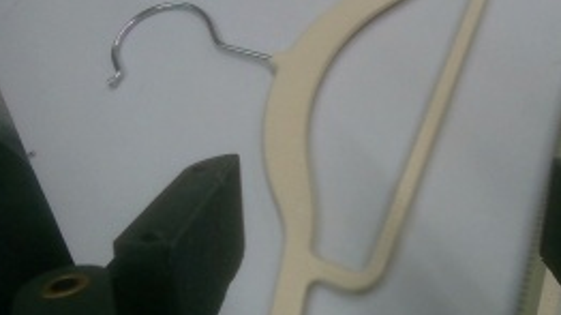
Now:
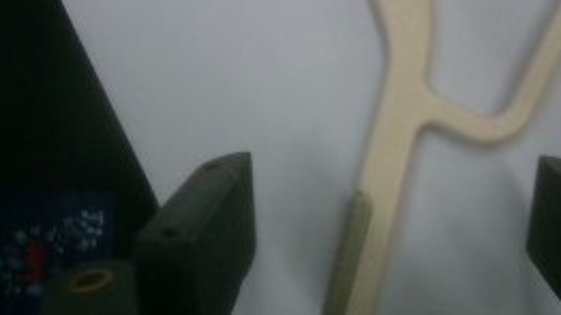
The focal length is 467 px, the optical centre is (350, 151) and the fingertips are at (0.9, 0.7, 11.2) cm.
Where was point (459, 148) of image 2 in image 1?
[339, 296]
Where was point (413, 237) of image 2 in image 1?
out of view
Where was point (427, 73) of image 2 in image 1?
[312, 245]
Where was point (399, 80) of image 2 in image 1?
[292, 252]
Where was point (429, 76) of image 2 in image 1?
[313, 246]
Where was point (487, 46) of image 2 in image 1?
[353, 219]
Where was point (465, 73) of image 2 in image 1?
[339, 241]
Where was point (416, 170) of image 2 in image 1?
out of view
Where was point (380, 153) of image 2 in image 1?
[281, 307]
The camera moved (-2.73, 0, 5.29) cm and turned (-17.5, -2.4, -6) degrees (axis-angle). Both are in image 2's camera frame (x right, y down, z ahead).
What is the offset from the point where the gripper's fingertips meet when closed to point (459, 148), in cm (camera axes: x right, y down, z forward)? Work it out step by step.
Match in image 1: (339, 296)
Lens distortion: small
Without the rotation = (339, 296) rotated by (17.5, 2.4, 6) degrees = (352, 148)
Disparity in x = 352 − 459 = -107 px
Pixels from centre = 352 − 350 = 2 px
Depth = (focal length × move right − pixels from centre × move ahead) / disparity = (467 × (-2.73) − 2 × 5.29) / (-107) = (-1274.91 − 10.58) / (-107) = -1285.49 / (-107) = 12.0 cm
Right of the camera = (x − centre x) × depth / focal length = (459 − 350) × 12.0 / 467 = 2.8 cm
Down from the camera = (y − centre y) × depth / focal length = (148 − 151) × 12.0 / 467 = -0.1 cm
From the fingertips = (right, down, depth) − fingertips = (2.8, -0.1, 12.0) − (0.9, 0.7, 11.2) = (1.9, -0.8, 0.8) cm
Between the fingers? maybe
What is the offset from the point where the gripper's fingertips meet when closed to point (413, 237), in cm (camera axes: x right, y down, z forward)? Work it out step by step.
Match in image 1: out of view, so can't triangulate
Depth by eye ≈ 11.6 cm
Right of the camera = (x − centre x) × depth / focal length = (413 − 350) × 11.6 / 467 = 1.6 cm
Down from the camera = (y − centre y) × depth / focal length = (237 − 151) × 11.6 / 467 = 2.1 cm
From the fingertips = (right, down, depth) − fingertips = (1.6, 2.1, 11.6) − (0.9, 0.7, 11.2) = (0.7, 1.4, 0.4) cm
Between the fingers? maybe
